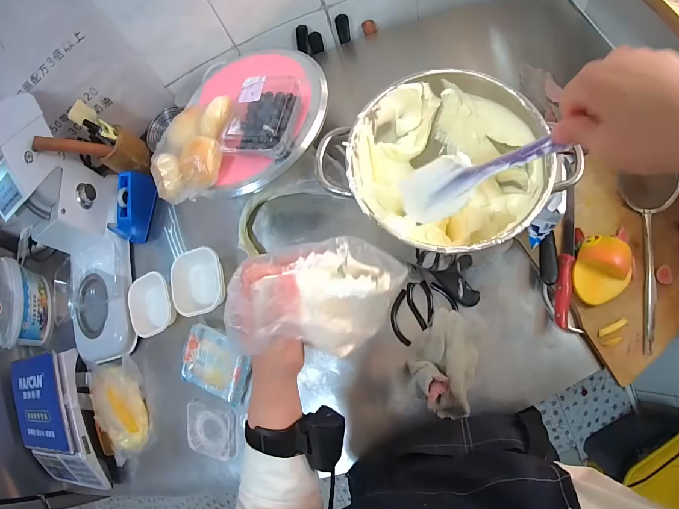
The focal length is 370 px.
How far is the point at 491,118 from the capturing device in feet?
1.460

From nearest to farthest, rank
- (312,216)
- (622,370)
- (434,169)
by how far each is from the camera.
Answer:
(434,169), (622,370), (312,216)

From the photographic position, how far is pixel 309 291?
27.8 centimetres

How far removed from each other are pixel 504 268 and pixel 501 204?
0.112 metres

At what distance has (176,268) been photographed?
0.630 m

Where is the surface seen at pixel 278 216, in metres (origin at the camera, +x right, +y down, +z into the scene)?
(-0.110, -0.064, 0.648)

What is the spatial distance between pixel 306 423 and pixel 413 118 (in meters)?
0.405

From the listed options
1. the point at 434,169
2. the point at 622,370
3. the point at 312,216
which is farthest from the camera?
the point at 312,216

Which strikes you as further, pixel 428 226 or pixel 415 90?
pixel 428 226

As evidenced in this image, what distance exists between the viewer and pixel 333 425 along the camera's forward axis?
31.8cm

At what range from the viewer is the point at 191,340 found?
0.603m

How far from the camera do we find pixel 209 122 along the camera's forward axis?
504 mm

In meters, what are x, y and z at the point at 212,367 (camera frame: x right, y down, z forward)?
(-0.222, 0.191, 0.587)

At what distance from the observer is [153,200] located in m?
0.730

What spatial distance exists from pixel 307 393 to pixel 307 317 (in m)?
0.353

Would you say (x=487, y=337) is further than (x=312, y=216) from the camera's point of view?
No

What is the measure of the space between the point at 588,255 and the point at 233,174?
0.556 m

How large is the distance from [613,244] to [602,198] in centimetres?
9.9

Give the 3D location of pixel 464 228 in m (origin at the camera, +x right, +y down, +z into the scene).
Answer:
(0.166, -0.034, 0.476)

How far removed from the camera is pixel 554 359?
48.3 centimetres

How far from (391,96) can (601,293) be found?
416 mm

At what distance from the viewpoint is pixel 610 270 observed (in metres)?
0.440
